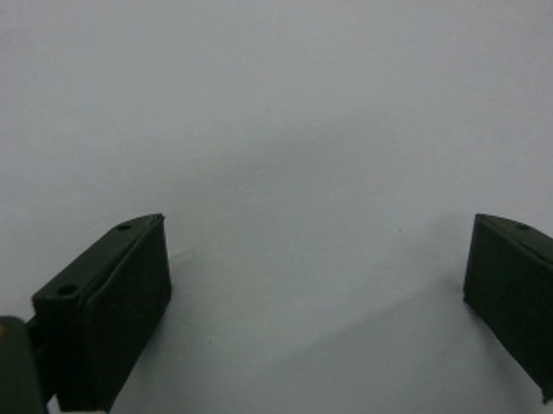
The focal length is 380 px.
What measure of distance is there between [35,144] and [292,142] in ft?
0.286

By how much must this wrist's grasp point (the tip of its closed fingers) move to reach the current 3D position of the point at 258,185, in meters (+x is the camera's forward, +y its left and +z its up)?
(0.009, 0.019, 0.015)

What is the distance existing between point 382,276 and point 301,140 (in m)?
0.054

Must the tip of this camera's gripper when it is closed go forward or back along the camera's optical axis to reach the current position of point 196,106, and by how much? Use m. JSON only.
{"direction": "forward", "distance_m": 0.025}

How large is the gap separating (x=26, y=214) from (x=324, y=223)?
9.1 cm

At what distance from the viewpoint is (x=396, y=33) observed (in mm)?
160

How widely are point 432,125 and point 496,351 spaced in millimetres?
78

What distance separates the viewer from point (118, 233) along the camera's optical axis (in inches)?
3.17

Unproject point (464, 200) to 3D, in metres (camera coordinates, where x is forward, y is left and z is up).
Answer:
(0.120, -0.061, 0.002)

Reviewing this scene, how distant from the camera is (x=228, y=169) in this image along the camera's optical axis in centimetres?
12.5

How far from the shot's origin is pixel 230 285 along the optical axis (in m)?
0.108

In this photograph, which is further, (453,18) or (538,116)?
(453,18)

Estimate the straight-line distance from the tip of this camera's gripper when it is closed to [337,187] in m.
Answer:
0.018

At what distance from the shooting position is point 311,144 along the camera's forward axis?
13.0 cm

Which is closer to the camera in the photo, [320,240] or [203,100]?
[320,240]

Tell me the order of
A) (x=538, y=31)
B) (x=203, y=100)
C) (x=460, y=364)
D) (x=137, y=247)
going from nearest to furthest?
(x=137, y=247) → (x=460, y=364) → (x=203, y=100) → (x=538, y=31)

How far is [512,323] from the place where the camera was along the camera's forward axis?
77 mm

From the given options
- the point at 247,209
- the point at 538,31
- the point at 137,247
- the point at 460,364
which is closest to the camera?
the point at 137,247

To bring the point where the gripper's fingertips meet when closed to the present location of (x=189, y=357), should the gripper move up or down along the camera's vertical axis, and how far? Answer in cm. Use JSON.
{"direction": "down", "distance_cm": 3.2}

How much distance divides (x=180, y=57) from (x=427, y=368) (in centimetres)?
13.9

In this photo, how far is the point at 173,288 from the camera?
0.107m

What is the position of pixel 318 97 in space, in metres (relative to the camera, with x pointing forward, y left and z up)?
(0.140, -0.016, 0.041)

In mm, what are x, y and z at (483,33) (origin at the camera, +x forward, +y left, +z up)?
(161, -91, 76)

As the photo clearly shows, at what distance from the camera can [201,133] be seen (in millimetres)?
132

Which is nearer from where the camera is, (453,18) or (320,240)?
(320,240)

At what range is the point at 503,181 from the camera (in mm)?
123

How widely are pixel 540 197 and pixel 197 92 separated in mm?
125
